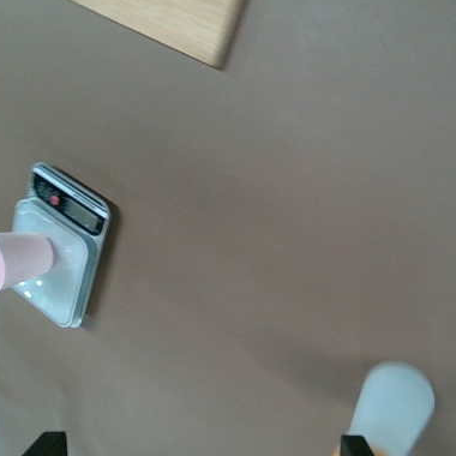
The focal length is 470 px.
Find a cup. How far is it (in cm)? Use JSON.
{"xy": [1, 261], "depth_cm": 54.9}
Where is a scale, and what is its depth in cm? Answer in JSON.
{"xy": [60, 208], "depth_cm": 62.3}
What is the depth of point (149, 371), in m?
0.64
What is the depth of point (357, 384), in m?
0.50
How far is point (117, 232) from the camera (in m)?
0.61
